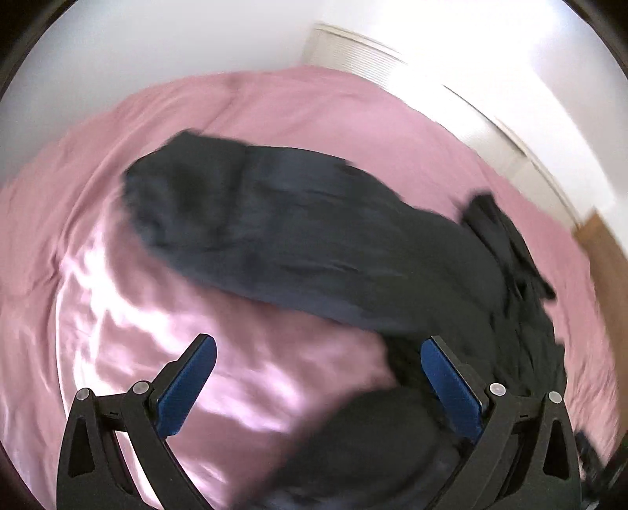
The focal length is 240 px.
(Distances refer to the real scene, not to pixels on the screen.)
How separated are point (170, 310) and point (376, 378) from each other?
0.187 meters

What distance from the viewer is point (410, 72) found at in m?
0.955

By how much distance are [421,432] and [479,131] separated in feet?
5.080

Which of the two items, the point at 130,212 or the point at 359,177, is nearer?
the point at 130,212

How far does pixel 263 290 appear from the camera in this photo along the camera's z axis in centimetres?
18.7

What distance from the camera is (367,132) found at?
0.505 m

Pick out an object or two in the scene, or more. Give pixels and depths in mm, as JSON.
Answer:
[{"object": "sleeve", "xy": [275, 243], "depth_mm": 202}]

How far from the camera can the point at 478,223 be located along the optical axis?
400 mm

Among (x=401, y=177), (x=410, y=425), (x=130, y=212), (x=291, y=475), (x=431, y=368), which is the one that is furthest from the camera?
(x=401, y=177)

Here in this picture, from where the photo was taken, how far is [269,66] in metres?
0.877

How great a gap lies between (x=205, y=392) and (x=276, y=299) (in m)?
0.093

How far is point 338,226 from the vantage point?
22.8 centimetres

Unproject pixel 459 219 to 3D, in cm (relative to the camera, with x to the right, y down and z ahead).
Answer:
(30.8, -10.4, 45.6)

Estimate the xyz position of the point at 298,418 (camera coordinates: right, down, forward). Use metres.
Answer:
(-0.014, 0.115, 0.159)

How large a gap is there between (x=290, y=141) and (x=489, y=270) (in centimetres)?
38.6

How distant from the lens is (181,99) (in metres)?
0.303

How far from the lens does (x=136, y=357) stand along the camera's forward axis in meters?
0.136

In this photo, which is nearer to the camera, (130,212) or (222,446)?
(222,446)
